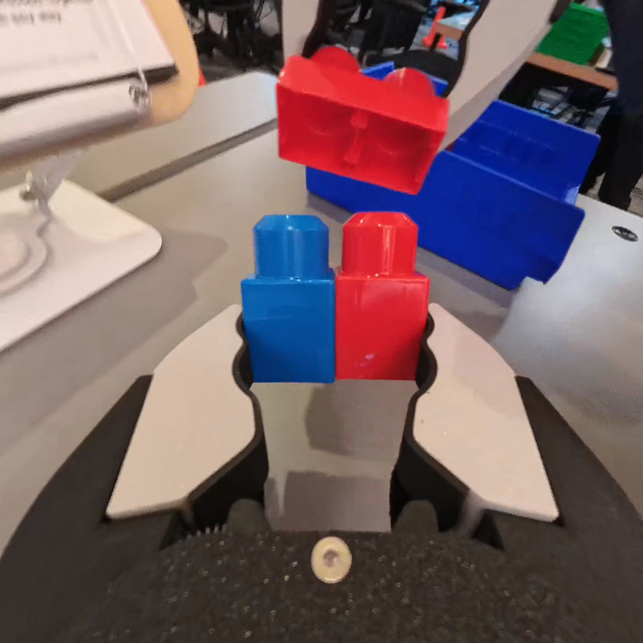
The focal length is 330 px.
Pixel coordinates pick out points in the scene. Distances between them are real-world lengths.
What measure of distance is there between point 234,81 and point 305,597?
0.75 metres

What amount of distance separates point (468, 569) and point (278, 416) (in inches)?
7.47

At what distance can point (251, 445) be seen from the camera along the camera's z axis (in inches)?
2.77

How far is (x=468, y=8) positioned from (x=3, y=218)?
97.26 inches

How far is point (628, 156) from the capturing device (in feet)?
4.81

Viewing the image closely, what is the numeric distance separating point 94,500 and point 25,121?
0.636 feet

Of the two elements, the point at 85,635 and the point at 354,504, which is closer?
the point at 85,635

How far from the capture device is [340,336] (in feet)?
0.38

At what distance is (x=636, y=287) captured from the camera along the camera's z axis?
0.37 metres

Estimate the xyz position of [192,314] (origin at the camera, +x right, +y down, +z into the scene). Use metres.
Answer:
(-0.103, -0.005, 0.274)

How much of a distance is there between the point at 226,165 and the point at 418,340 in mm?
405

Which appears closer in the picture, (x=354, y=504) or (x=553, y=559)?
(x=553, y=559)

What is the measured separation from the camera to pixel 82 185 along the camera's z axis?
14.45 inches

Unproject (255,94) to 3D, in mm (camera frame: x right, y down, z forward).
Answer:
(-111, -391, 592)

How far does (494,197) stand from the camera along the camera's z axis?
11.15 inches

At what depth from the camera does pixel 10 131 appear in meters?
0.16

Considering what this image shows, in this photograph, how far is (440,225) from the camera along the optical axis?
13.14 inches

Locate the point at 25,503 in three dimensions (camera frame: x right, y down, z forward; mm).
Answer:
(-157, 98, 181)

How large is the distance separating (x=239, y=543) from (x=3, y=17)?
26.1 cm

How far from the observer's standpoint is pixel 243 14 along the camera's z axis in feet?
8.74
